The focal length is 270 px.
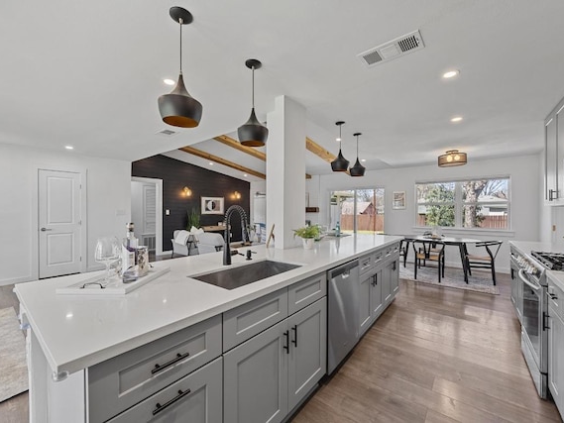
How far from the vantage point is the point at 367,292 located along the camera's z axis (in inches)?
104

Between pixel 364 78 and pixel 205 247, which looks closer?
pixel 364 78

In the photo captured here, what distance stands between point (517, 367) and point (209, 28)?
348cm

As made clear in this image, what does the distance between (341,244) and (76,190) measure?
5.44 m

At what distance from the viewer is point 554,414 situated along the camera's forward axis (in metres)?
1.66

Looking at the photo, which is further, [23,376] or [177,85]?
[23,376]

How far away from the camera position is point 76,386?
32.5 inches

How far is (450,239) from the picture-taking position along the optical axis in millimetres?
4891

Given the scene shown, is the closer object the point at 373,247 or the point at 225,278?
the point at 225,278

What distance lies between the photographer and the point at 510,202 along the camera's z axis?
5.49 meters

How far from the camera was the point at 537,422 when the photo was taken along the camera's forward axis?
5.27ft

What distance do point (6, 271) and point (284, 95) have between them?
18.6 ft

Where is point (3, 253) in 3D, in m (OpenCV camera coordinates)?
(-4.77, 0.71, 4.75)

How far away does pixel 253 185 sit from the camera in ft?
34.1

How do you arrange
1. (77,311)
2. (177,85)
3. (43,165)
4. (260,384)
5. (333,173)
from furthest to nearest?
(333,173)
(43,165)
(177,85)
(260,384)
(77,311)

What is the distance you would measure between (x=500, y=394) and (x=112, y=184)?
693 centimetres

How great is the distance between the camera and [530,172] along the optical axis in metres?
5.22

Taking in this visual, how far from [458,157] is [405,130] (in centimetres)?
109

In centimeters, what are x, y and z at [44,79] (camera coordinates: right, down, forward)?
(-216, -120, 250)

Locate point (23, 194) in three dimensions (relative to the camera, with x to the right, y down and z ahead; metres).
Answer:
(-4.60, -0.30, 4.92)

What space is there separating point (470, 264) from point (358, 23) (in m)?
5.07

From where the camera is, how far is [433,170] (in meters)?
6.33

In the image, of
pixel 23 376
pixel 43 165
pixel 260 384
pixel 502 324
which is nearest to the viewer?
pixel 260 384
